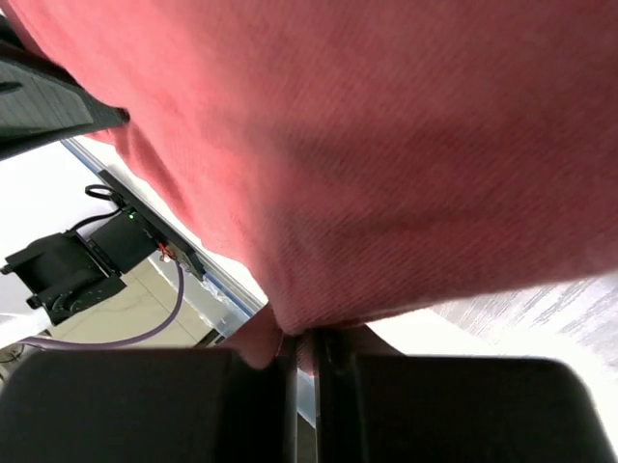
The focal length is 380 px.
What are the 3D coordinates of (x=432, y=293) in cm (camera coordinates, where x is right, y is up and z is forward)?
(2.8, -1.4, 8.5)

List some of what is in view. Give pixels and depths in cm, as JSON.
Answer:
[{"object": "shirt", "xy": [386, 145], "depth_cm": 8.5}]

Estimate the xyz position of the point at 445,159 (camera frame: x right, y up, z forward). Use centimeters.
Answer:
(3.0, 1.6, 8.1)

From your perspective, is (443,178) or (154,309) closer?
(443,178)

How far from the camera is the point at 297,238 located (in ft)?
0.33

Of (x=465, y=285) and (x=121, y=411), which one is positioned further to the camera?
(x=465, y=285)

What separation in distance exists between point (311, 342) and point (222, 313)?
48.8cm

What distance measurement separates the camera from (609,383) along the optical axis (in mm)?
116

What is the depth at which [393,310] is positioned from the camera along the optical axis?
0.09m

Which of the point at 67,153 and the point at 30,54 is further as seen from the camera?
the point at 67,153

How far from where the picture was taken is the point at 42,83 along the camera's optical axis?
15.0cm

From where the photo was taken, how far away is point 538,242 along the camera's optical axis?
0.08 m

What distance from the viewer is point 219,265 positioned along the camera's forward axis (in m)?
0.37

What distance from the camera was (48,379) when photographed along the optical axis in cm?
3.2

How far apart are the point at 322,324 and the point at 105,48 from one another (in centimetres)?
11.6

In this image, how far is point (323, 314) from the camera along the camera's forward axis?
3.81 inches

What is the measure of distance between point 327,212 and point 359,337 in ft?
0.10

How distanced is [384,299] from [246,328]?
0.03 metres
